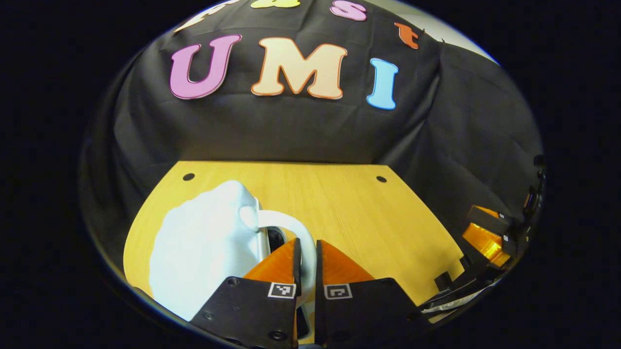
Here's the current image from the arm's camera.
In this image, which is closer: the surface at [231, 89] or the surface at [264, 277]?
A: the surface at [231, 89] B: the surface at [264, 277]
B: the surface at [264, 277]
Estimate the distance from the camera to the surface at [310, 131].
A: 0.936 m B: 0.604 m C: 0.389 m D: 0.251 m
B: 0.604 m
Quick one: the surface at [326, 272] nearer the lens than the yellow wooden table near [341, 204]?
A: Yes B: No
A: Yes
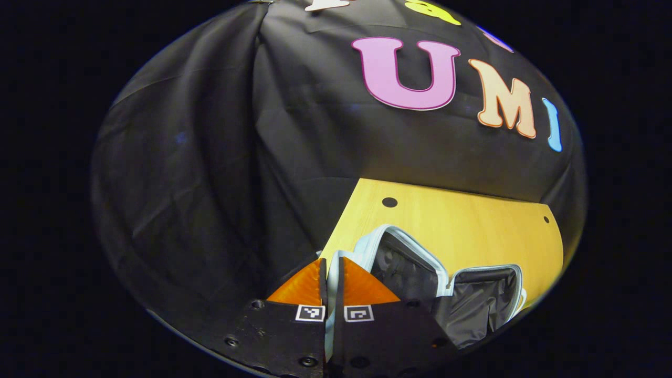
In this image, which is closer: the surface at [317, 129] or the wooden table near [472, 225]?
A: the surface at [317, 129] B: the wooden table near [472, 225]
B: the wooden table near [472, 225]
Estimate the distance from the camera to the surface at [325, 207].
A: 0.369 m B: 1.689 m C: 0.790 m
C: 0.790 m
Quick one: the surface at [392, 165] nearer the lens than the surface at [314, 198]?
A: Yes B: No
A: Yes
